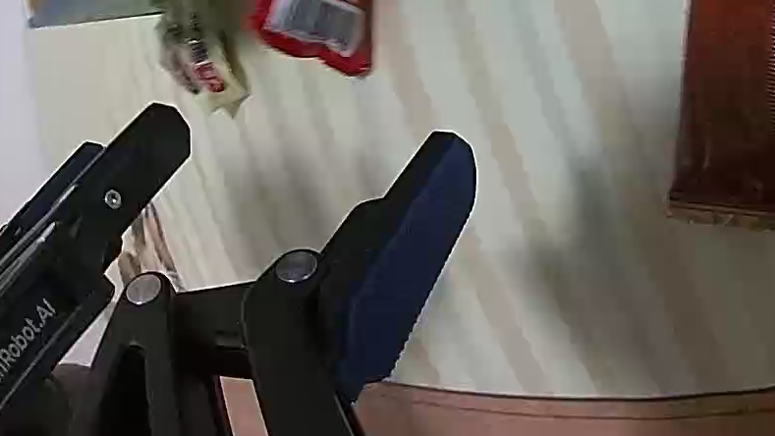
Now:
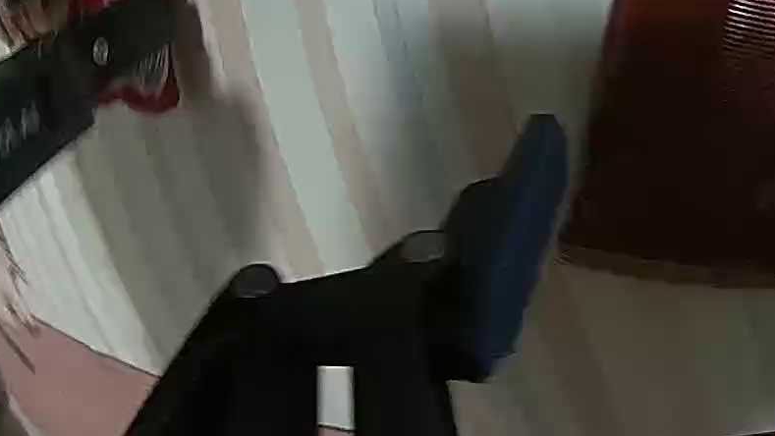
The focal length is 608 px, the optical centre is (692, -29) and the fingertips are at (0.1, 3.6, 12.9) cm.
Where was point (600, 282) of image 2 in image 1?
[702, 232]
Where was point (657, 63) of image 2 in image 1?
[715, 52]
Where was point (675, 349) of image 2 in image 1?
[762, 293]
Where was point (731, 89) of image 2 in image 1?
out of view
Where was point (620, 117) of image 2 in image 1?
[700, 99]
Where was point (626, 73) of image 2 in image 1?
[701, 63]
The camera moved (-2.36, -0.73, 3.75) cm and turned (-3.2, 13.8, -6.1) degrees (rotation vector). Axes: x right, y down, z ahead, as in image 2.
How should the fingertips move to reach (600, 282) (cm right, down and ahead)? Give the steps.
Match in image 1: (702, 232)
Lens distortion: too large to triangulate
Estimated depth ≈ 13.1 cm
Right of the camera ≈ -2.2 cm
Down from the camera ≈ 7.5 cm
Offset = (right, down, depth) − fingertips = (-2.2, 7.5, 13.1) − (0.1, 3.6, 12.9) = (-2.3, 3.9, 0.2) cm
Between the fingers? no
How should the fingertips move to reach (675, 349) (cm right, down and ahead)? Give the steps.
Match in image 1: (762, 293)
Lens distortion: too large to triangulate
Estimated depth ≈ 13.2 cm
Right of the camera ≈ -0.4 cm
Down from the camera ≈ 9.5 cm
Offset = (right, down, depth) − fingertips = (-0.4, 9.5, 13.2) − (0.1, 3.6, 12.9) = (-0.5, 5.9, 0.3) cm
Between the fingers? no
